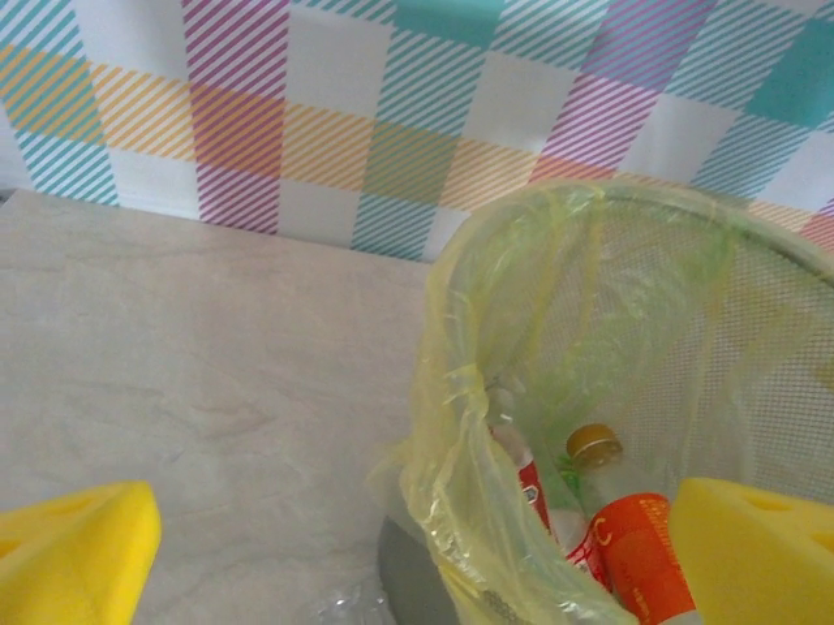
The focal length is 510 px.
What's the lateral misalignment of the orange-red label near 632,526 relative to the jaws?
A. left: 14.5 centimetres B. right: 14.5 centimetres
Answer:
B. right: 14.5 centimetres
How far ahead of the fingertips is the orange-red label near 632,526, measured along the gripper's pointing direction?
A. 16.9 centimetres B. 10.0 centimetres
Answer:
A. 16.9 centimetres
